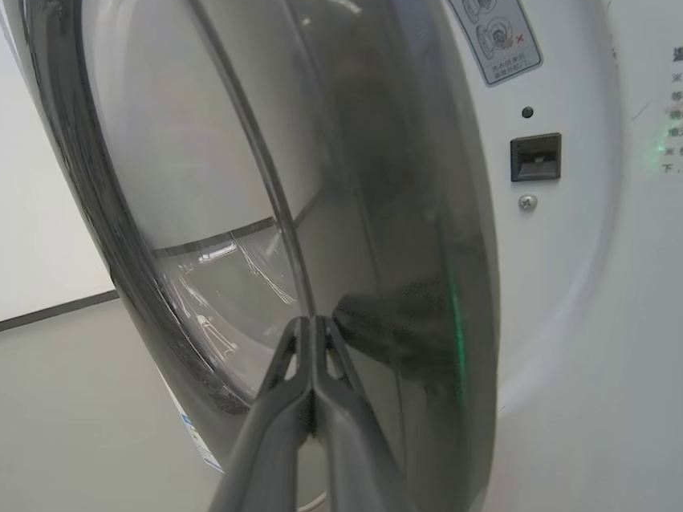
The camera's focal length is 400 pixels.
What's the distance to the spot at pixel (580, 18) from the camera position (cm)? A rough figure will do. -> Roughly 16 cm
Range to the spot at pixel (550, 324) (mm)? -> Roughly 221 mm
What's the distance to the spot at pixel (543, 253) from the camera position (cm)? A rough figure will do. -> Roughly 21 cm
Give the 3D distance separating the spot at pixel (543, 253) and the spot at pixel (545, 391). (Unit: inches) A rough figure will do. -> Roughly 3 in
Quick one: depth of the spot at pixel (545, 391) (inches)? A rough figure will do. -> Roughly 9 in
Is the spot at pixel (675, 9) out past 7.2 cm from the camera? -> Yes
